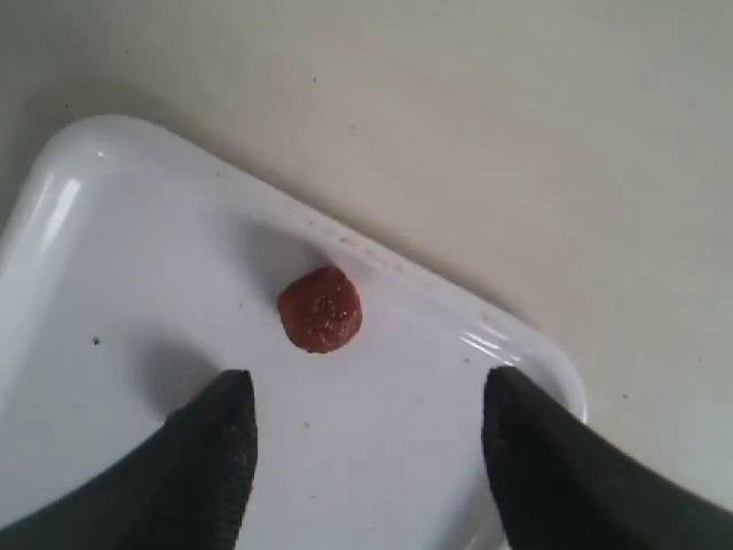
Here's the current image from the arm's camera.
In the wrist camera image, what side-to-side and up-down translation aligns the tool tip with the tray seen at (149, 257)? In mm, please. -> left: 72, up: 6
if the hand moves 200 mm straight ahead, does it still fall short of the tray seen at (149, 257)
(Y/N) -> N
